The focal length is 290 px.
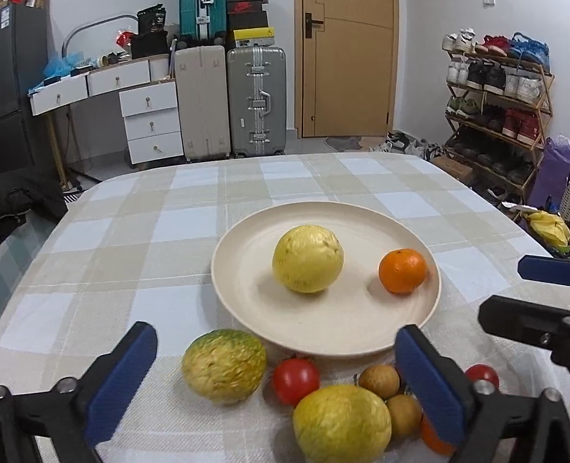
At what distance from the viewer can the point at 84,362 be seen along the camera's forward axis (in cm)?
19.8

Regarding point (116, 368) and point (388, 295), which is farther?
point (388, 295)

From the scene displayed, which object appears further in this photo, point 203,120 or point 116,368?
point 203,120

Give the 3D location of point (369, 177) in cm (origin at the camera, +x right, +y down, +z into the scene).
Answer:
(16.3, -10.5, 53.3)

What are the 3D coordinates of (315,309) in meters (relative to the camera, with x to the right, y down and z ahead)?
(0.029, 0.072, 0.258)

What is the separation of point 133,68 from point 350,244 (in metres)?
2.498

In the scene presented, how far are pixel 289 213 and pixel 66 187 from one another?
8.515 feet

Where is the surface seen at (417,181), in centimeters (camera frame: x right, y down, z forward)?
(27.4, -10.4, 54.2)

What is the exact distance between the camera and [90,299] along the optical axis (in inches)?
10.14

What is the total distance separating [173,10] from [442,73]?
2.708 meters

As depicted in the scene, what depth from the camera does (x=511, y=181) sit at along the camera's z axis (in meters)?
1.441

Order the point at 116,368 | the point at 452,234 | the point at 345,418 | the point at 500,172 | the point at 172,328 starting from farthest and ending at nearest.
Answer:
the point at 500,172 → the point at 452,234 → the point at 172,328 → the point at 345,418 → the point at 116,368

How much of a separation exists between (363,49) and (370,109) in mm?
765

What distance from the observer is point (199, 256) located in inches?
13.42

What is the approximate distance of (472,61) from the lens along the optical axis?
1543 millimetres

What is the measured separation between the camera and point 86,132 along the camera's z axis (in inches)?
89.68

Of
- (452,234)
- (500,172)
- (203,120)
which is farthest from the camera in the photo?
(203,120)

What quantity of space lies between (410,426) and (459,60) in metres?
2.432

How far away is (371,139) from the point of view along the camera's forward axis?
10.809 ft

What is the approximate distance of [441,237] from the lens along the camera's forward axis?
1.195ft

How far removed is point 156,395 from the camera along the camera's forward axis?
0.610ft

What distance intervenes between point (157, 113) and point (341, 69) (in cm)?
203.4

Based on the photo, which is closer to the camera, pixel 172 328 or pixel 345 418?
pixel 345 418
